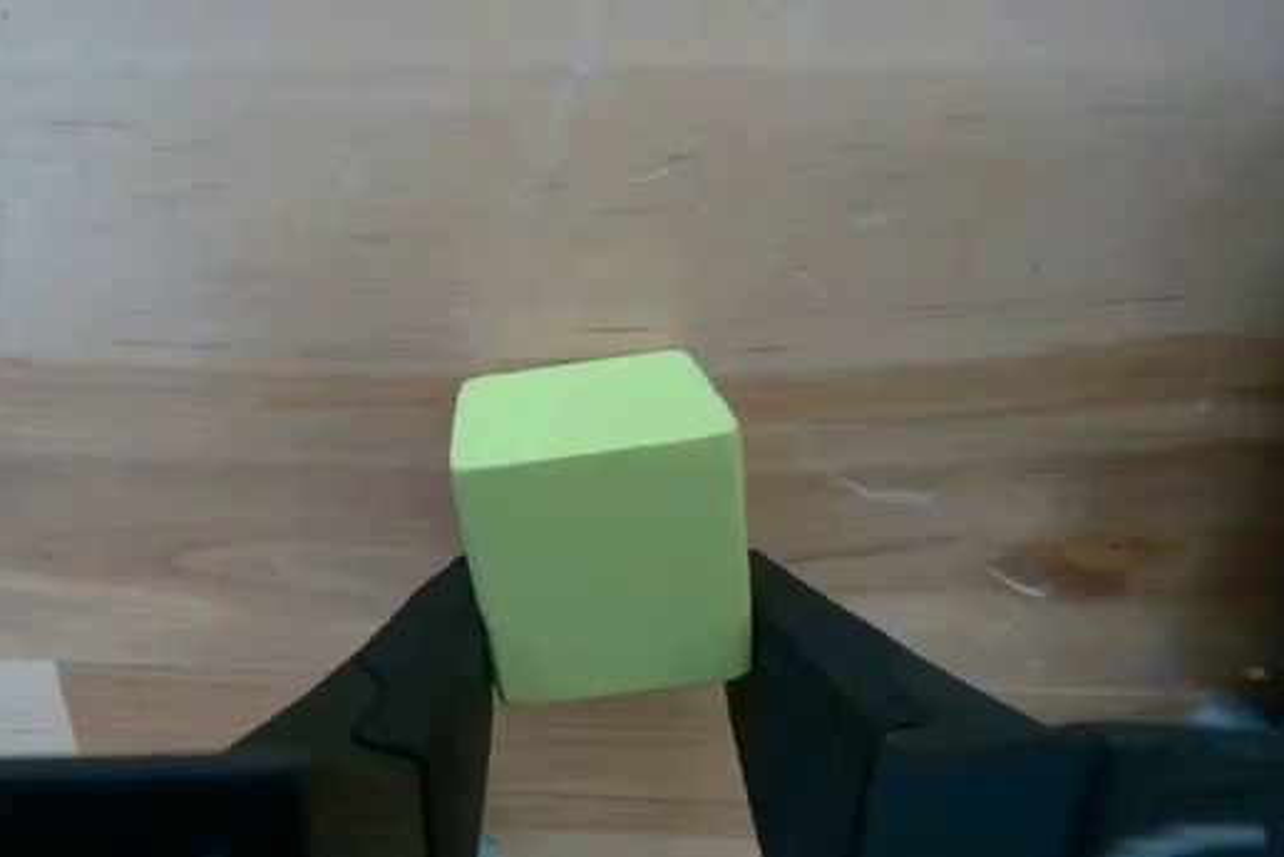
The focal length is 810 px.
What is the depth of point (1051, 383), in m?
0.102
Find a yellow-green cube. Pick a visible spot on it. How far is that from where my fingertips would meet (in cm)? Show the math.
Where the fingertips would meet: at (602, 587), depth: about 10.9 cm
Yellow-green cube: at (602, 520), depth: about 8.4 cm
Ahead = object depth - fingertip depth = 8.4 - 10.9 = -2.5 cm
Right of the fingertips: about -0.2 cm
Down from the fingertips: about -1.1 cm
Total distance = sqrt(ahead^2 + right^2 + down^2) = sqrt((-2.5)^2 + (-0.2)^2 + (-1.1)^2) = 2.7 cm
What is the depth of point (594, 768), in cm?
13.1
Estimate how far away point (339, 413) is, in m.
0.110
